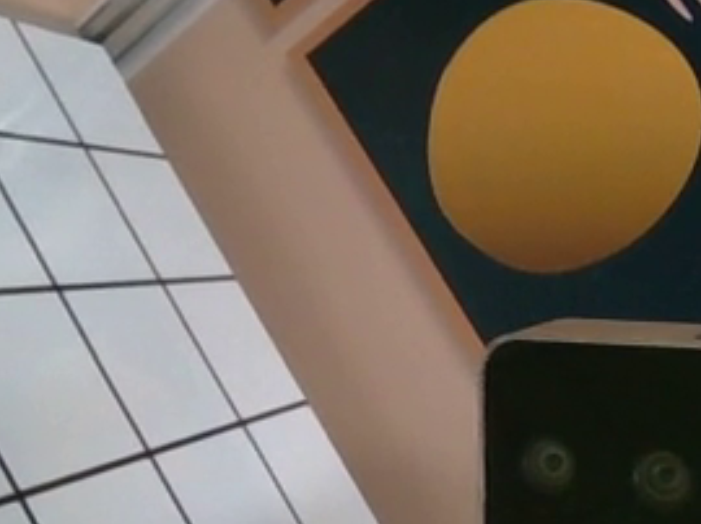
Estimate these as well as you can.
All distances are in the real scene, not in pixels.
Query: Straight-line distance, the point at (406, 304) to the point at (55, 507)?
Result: ~0.348 m
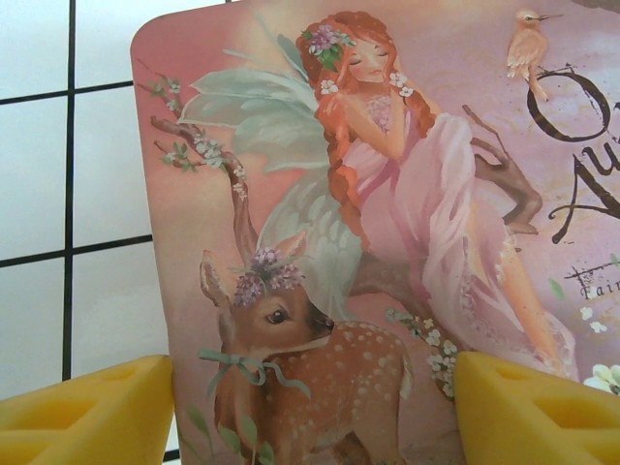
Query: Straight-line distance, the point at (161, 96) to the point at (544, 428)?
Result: ~0.120 m
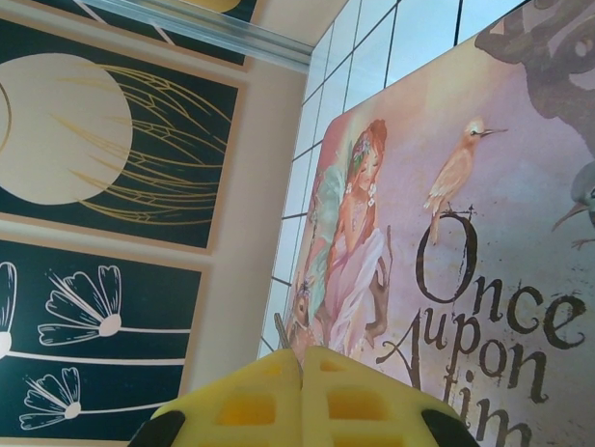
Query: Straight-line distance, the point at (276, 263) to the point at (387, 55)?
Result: ~0.362 m
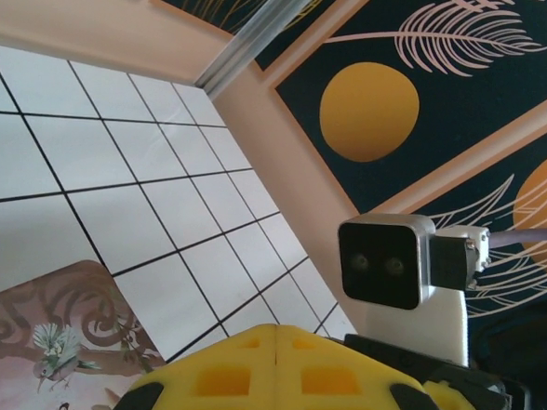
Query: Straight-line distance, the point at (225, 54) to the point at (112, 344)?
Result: ~0.644 m
